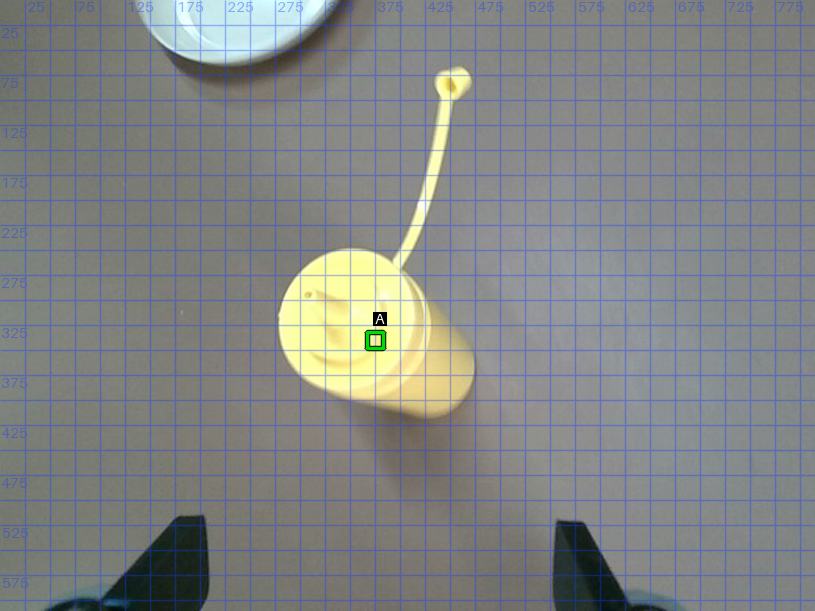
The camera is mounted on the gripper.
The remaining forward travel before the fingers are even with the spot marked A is eight centimetres.
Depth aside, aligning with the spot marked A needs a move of one centimetre left and four centimetres up.
